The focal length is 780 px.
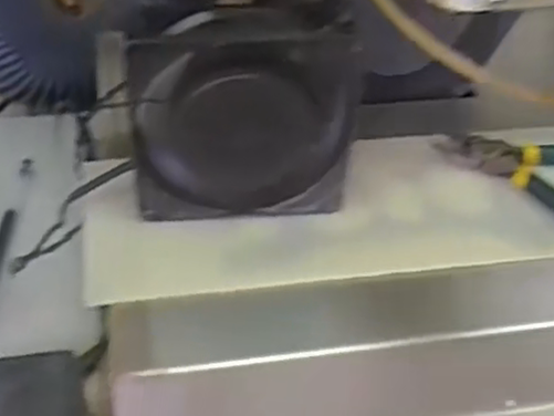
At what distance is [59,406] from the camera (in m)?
0.303

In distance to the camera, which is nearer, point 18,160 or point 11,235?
point 11,235

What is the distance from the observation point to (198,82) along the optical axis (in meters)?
0.303

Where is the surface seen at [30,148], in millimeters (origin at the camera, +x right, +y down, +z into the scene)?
(-163, -39, 512)

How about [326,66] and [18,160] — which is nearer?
[326,66]

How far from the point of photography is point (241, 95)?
0.311 m

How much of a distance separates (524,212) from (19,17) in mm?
407

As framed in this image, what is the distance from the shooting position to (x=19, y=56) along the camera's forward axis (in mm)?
602

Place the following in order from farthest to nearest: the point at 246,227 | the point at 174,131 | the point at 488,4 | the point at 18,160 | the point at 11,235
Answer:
1. the point at 18,160
2. the point at 11,235
3. the point at 246,227
4. the point at 174,131
5. the point at 488,4

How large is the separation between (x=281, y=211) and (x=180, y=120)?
0.227 feet

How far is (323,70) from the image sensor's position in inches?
12.27

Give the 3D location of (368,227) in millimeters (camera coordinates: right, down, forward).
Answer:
(42, 9, 354)

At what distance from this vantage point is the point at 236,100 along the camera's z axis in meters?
0.311

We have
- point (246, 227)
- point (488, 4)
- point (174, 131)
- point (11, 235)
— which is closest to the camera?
point (488, 4)

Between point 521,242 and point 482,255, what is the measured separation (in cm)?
1.9

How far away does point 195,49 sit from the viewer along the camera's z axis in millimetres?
299

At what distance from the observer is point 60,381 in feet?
1.013

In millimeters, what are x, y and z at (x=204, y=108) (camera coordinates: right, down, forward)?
(-29, -39, 308)

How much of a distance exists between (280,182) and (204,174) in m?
0.035

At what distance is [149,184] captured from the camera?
329mm

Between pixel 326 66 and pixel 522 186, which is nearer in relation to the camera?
pixel 326 66

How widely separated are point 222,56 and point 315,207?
0.277 feet

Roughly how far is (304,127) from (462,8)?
0.081 meters
